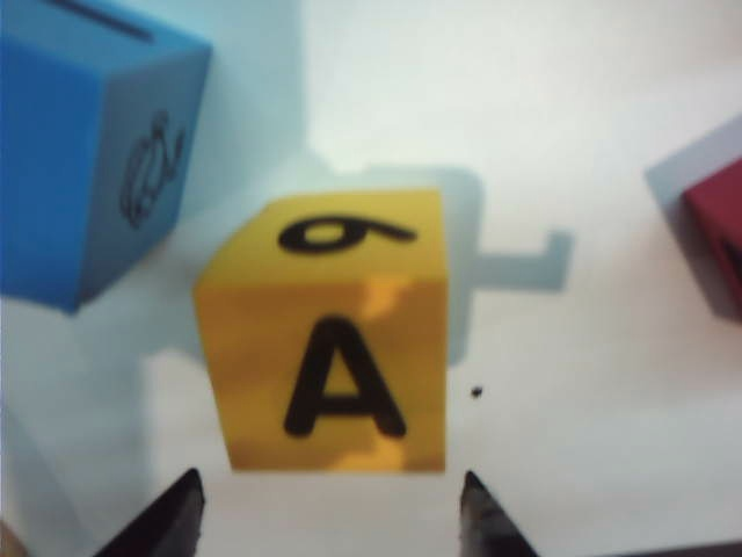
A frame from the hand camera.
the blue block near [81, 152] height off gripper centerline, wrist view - up by 0.055 metres
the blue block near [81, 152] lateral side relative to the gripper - left
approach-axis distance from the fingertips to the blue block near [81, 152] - 0.023 metres
